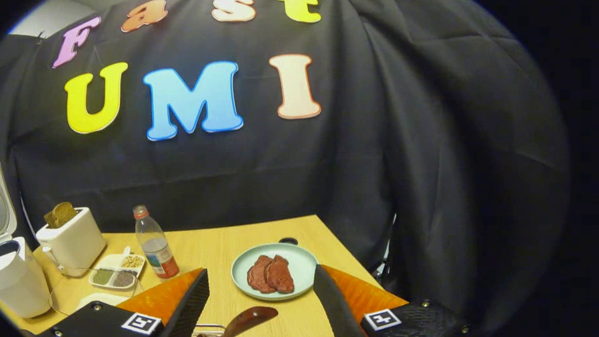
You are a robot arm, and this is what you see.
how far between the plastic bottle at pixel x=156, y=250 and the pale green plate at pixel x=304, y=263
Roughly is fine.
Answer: 323 mm
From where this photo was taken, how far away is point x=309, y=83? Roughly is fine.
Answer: 753 mm
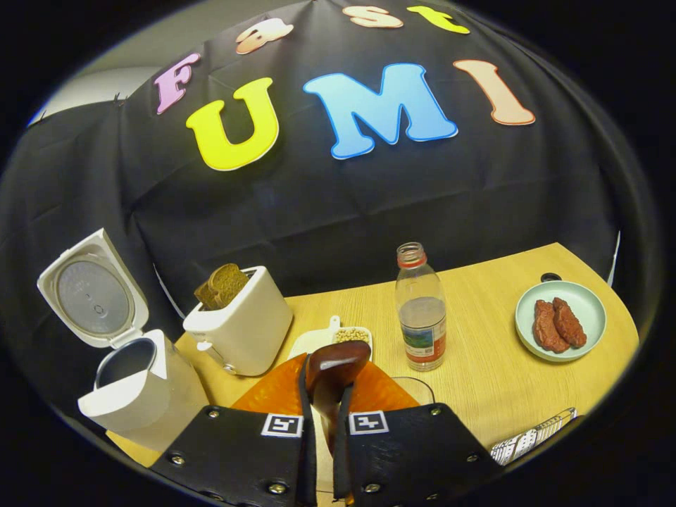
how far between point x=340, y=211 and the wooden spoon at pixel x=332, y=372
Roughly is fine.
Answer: 522 mm
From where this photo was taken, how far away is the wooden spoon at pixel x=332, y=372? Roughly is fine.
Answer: 87 mm
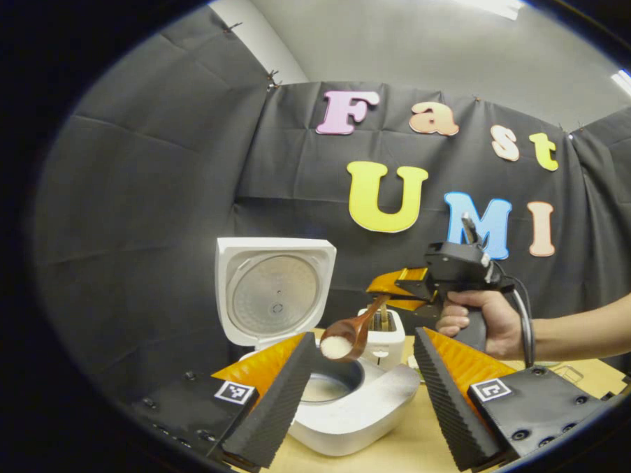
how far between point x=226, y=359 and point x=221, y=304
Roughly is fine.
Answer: 810 mm
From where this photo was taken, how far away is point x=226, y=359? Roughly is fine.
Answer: 874 mm
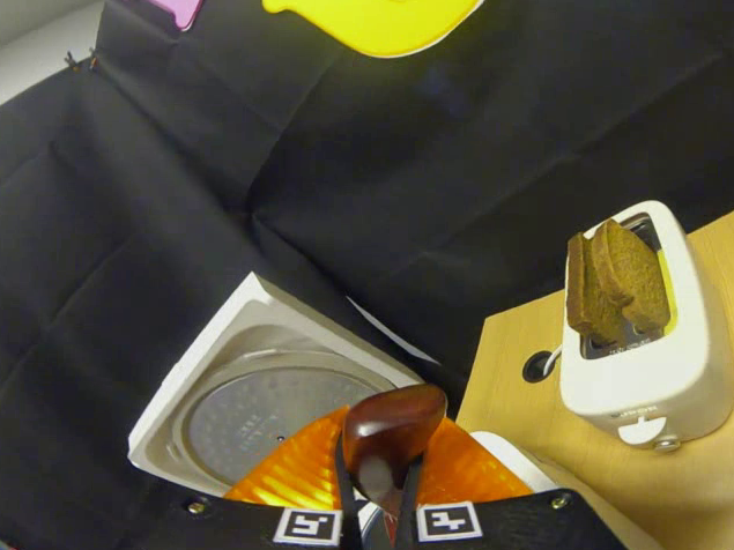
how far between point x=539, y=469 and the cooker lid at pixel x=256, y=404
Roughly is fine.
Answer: 218 mm
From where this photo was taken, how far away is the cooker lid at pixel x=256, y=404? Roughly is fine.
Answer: 257 mm
